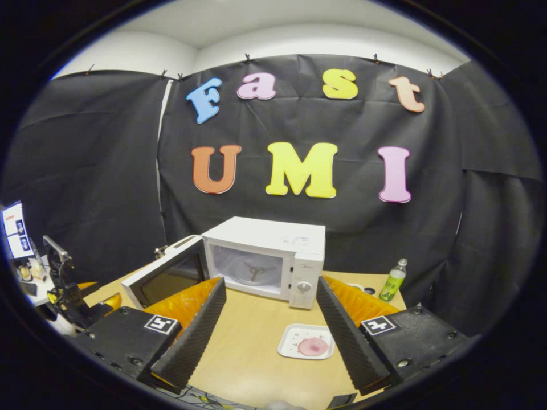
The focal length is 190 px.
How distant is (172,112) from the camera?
87.7 cm

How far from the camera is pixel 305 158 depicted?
0.862 metres

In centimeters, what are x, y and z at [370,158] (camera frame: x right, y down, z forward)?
(46.7, -25.7, 75.9)

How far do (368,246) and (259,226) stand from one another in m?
0.557

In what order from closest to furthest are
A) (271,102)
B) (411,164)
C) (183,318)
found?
(183,318) → (411,164) → (271,102)

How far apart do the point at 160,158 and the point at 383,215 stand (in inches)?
51.36

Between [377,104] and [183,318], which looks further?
[377,104]

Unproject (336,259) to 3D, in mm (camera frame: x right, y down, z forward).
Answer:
(324, 313, 854)

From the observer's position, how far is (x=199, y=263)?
0.533 meters

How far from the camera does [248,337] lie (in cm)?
38.1

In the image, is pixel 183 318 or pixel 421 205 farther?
pixel 421 205

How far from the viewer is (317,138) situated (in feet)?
2.716

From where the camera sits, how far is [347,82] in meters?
0.708

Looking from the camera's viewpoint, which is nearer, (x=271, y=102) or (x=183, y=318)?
(x=183, y=318)

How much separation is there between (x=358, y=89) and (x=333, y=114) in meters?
0.247

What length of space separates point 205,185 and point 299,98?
74.8 cm

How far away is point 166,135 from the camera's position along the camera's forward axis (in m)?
0.904

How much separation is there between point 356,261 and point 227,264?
636mm

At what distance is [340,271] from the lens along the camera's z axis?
0.854 m

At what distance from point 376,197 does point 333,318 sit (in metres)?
0.822

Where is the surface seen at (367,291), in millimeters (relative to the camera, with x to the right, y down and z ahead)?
(378, 389, 578)

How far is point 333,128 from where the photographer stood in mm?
795

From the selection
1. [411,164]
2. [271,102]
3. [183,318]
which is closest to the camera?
[183,318]
